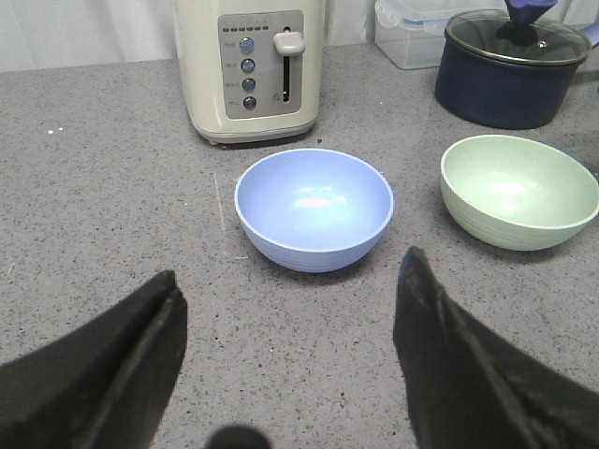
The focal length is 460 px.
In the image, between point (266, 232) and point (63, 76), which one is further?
point (63, 76)

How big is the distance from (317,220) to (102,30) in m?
0.459

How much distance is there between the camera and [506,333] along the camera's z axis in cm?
34.9

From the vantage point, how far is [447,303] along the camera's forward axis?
0.094 m

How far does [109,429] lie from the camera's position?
0.250 feet

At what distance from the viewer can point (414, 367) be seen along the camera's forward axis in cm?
10.3

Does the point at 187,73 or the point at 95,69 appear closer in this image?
the point at 187,73

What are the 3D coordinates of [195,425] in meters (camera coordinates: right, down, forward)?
(-0.067, 0.141, 0.294)

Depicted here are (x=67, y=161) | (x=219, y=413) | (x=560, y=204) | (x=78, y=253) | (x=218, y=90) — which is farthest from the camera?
(x=67, y=161)

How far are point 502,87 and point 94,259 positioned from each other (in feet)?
1.546

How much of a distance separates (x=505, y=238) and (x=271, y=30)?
0.282 m

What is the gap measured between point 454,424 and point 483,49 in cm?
53.0

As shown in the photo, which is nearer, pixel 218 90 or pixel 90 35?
pixel 218 90

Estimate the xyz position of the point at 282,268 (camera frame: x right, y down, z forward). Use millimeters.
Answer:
(-16, 56, 395)

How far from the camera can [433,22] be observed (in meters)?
0.646

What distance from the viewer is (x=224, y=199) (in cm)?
46.2

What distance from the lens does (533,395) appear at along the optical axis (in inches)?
2.68

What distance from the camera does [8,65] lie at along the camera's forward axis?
0.656 meters

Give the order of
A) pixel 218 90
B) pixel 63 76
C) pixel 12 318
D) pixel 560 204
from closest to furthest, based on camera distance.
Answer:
1. pixel 12 318
2. pixel 560 204
3. pixel 218 90
4. pixel 63 76

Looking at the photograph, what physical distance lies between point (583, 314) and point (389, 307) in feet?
0.497

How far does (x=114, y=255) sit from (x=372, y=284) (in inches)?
8.82

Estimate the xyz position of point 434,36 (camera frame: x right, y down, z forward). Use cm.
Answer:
(19.2, -23.9, 66.1)

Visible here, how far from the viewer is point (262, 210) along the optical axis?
0.418 meters
